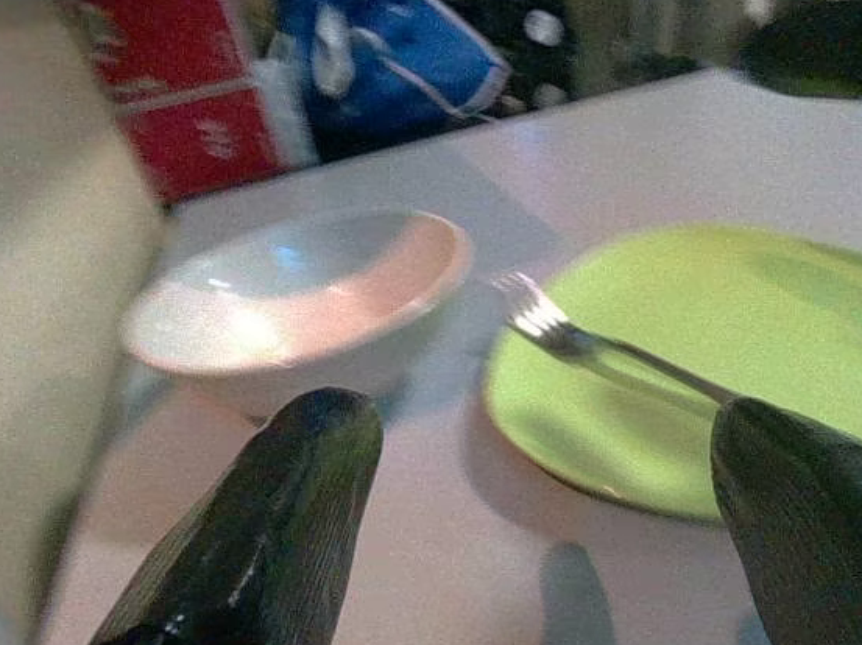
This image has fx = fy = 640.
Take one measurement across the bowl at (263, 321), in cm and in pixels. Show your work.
True span ≈ 14.3 cm
Opposite edges: (125, 347), (461, 284)
Span in pixels = √((461 − 125)² + (347 − 284)²) = 342 px
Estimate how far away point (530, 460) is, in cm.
26.4
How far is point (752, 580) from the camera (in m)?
0.09
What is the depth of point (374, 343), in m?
0.24
